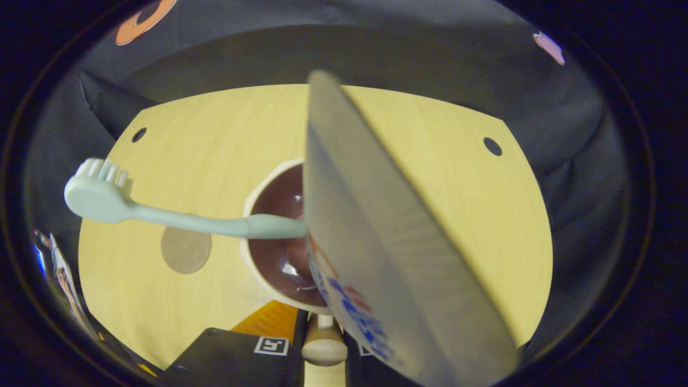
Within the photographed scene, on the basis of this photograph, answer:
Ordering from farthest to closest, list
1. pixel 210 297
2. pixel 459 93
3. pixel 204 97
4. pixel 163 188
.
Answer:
pixel 459 93 → pixel 204 97 → pixel 163 188 → pixel 210 297

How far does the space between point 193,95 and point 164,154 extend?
0.638 feet

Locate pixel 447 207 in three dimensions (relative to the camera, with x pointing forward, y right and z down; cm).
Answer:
(21.8, 12.5, 1.8)

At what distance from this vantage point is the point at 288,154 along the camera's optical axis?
9.25 inches

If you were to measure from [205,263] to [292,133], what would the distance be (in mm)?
212

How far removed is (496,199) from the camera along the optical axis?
23.1 centimetres

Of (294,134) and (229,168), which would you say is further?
(294,134)

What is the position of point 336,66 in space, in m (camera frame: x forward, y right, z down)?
(0.323, -0.007, -0.286)

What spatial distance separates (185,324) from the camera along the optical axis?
0.12 meters

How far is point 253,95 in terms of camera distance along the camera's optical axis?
0.953 feet

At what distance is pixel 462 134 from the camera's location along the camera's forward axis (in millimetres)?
282

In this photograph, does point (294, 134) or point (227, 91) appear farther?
point (227, 91)

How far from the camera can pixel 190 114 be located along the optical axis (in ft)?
0.86

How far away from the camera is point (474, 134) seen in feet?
0.94

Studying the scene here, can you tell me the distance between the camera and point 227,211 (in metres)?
0.19

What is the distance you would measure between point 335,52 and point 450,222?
1.244 ft

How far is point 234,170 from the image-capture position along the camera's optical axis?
21.8cm

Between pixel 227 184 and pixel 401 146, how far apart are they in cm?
22.5

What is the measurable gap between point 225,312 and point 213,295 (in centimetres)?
2.5

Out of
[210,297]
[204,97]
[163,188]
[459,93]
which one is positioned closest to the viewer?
[210,297]

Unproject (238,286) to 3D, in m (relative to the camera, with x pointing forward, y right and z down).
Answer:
(0.159, -0.104, 0.105)

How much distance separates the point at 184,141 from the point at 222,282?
0.25m

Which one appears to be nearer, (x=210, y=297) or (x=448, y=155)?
(x=210, y=297)
